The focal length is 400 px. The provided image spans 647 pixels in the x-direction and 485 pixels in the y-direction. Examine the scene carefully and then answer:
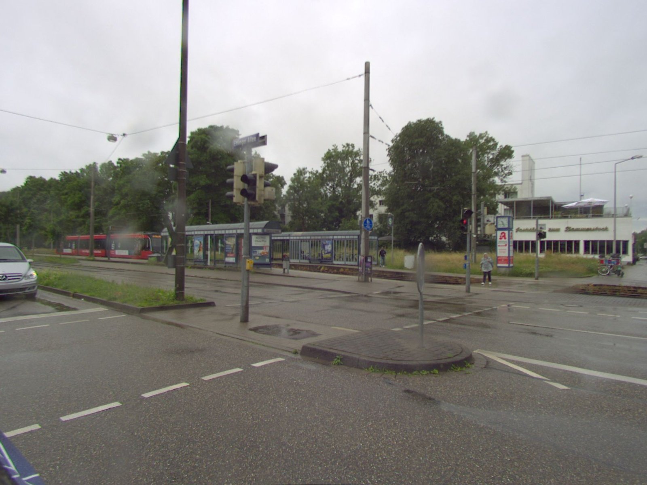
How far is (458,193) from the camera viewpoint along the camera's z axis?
49.6m

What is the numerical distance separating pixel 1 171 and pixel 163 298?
1575 inches

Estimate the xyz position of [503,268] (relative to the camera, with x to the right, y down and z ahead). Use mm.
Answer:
(11670, 1673, 26304)

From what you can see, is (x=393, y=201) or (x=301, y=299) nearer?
(x=301, y=299)

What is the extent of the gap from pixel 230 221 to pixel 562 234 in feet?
145

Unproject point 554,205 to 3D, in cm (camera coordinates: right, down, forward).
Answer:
(2995, -467, 5286)

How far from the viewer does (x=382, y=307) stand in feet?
37.1

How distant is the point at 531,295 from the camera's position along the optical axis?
1531 centimetres

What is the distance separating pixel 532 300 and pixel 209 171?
48856 mm

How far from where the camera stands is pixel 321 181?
77769 millimetres

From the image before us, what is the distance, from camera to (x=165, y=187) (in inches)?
2581

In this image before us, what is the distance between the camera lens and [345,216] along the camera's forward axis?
74.7m

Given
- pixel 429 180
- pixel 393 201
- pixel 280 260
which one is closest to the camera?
pixel 280 260

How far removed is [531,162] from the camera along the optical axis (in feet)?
240

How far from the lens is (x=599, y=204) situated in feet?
154

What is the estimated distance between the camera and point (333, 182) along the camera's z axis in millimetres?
75892

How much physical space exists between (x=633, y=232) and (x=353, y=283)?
3828cm

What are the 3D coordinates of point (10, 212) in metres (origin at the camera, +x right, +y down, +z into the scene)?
(-42.25, -3.96, 53.87)

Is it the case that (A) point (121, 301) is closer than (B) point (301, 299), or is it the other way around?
(A) point (121, 301)

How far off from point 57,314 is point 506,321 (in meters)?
24.8

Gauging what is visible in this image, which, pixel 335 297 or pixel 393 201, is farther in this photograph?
pixel 393 201

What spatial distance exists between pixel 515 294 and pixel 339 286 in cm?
714

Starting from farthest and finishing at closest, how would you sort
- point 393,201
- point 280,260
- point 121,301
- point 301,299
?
point 393,201 → point 280,260 → point 301,299 → point 121,301
